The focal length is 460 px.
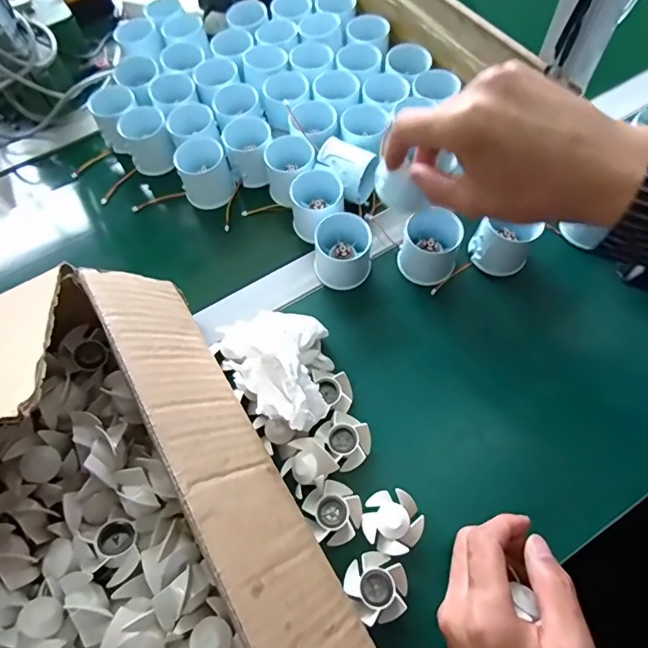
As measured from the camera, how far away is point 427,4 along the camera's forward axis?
1.647ft

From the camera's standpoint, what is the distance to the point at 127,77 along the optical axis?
55.0 centimetres

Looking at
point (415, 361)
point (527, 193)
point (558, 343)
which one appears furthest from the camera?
point (558, 343)

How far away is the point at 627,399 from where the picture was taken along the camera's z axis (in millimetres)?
436

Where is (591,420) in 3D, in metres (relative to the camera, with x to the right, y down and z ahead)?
(0.249, 0.090, 0.430)

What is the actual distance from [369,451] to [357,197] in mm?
252

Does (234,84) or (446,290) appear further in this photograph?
(234,84)

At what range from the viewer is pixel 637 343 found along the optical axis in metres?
0.445

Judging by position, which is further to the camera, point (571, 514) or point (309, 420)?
point (571, 514)

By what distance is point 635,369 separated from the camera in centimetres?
44.1

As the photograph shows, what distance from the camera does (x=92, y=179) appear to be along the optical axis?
2.399 ft

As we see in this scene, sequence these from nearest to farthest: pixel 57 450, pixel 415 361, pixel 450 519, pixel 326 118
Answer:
pixel 57 450
pixel 450 519
pixel 415 361
pixel 326 118

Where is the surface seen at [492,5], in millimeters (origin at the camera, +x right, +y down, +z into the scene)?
(306, -579, 841)

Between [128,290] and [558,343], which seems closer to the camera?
[128,290]

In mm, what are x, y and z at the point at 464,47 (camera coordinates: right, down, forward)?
(148, -291, 487)

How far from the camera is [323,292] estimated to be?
449 mm

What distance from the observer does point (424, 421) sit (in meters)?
0.394

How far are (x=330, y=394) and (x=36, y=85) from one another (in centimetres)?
50.9

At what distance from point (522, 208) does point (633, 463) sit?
28.9 centimetres

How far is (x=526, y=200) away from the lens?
10.56 inches

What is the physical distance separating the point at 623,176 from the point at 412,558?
0.288m

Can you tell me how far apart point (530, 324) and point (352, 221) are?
20.2cm

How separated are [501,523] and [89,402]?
309mm
